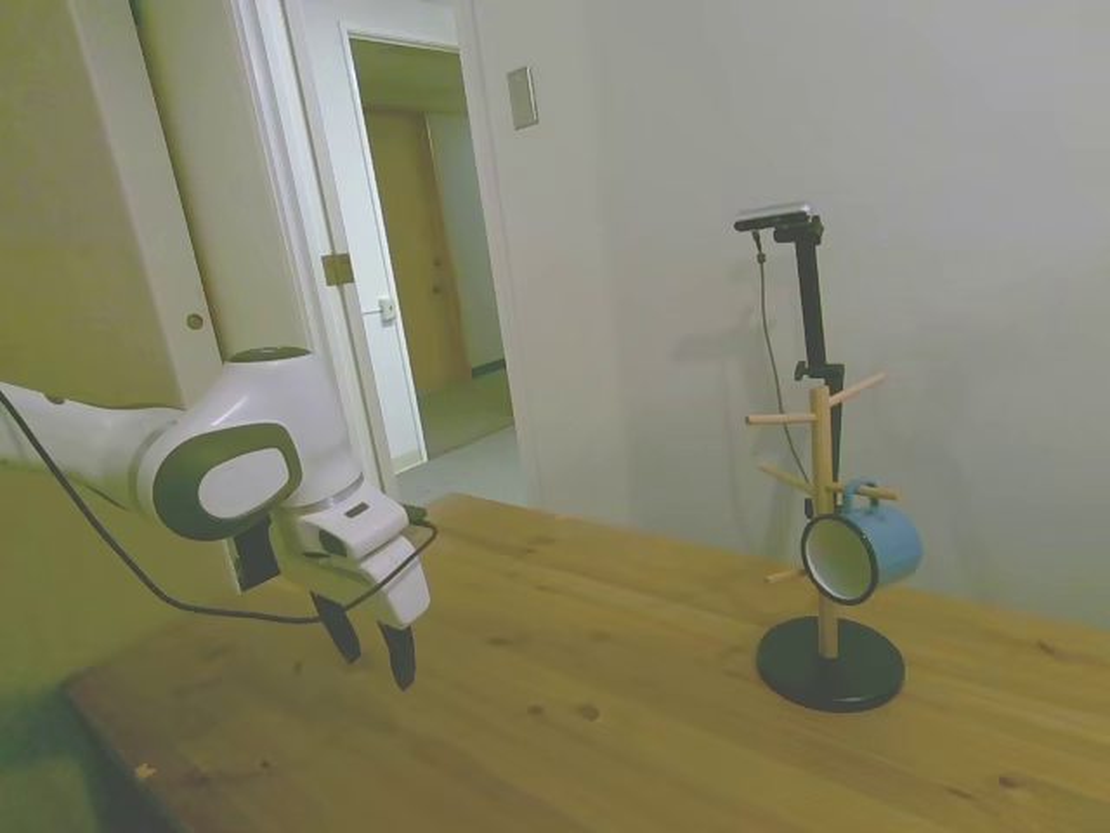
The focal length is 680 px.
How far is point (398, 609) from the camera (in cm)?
59.7
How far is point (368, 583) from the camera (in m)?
0.61
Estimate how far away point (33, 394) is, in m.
0.52
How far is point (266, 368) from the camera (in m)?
0.56
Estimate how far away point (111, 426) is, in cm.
56.6
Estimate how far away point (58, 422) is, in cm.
53.0
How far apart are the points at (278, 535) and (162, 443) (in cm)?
19.7
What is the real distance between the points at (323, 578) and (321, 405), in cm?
18.8
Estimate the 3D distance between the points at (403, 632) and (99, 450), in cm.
30.6
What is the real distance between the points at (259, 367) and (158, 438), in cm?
9.2
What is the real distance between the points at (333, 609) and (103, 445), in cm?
27.2
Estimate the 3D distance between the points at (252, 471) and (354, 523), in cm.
10.2
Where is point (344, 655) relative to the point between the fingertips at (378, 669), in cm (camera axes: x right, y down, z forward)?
-4.0, -1.0, 1.3
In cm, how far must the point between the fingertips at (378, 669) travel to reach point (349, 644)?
4.4
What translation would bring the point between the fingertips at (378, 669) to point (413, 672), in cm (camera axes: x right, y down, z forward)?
4.2, -0.6, -2.6
